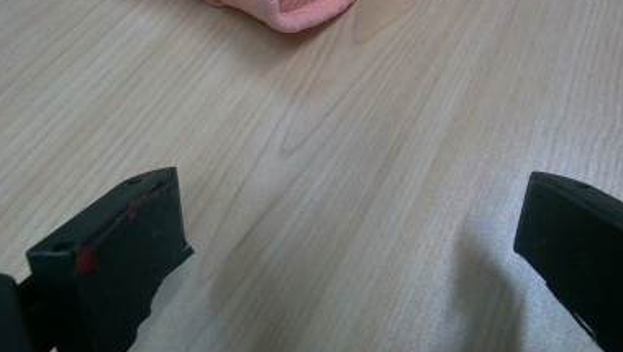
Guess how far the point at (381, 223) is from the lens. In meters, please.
0.112 m
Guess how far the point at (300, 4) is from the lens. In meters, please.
0.147 m
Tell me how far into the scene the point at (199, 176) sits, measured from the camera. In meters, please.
0.126 m
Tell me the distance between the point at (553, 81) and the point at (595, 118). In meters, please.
0.020 m
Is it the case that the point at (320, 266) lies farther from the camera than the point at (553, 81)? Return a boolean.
false
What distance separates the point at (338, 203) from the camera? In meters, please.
0.116 m
